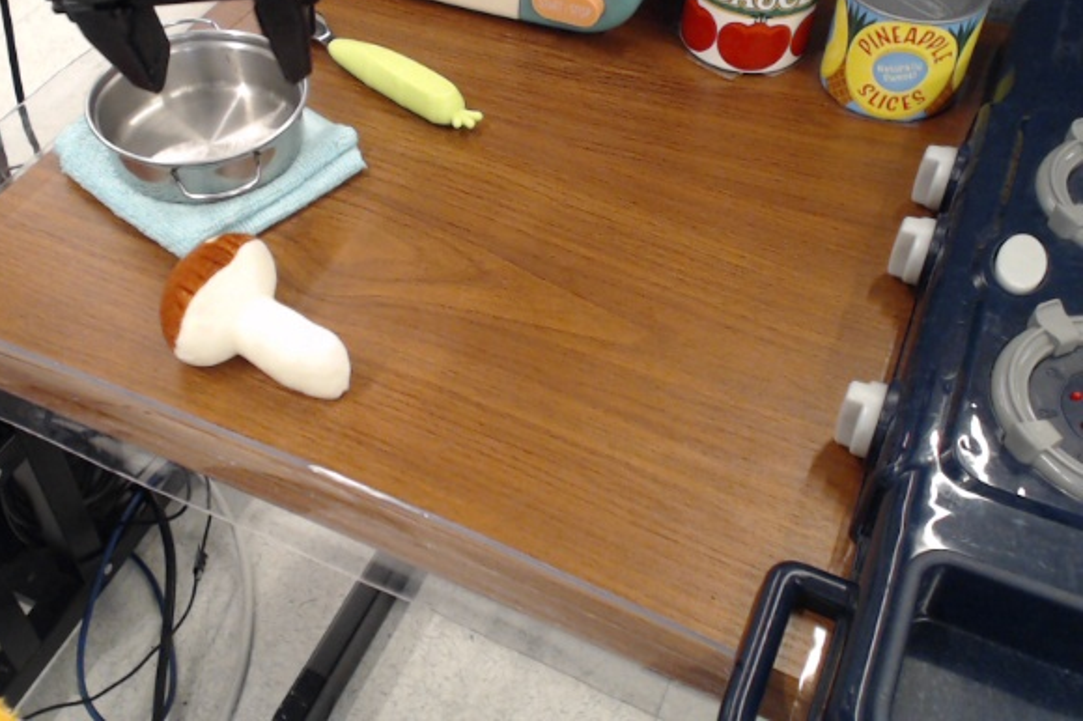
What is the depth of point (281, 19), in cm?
38.4
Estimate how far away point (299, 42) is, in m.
0.394
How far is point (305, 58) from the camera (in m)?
0.405
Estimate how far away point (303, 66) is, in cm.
40.8
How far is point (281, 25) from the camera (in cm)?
38.6
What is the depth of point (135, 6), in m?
0.393
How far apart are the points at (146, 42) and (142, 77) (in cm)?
1.3
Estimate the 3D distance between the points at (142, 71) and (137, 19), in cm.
1.8
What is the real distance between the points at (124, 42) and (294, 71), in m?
0.059
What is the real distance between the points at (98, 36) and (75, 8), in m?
0.014
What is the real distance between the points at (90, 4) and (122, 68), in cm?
3.3
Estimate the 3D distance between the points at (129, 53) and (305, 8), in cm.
6.6
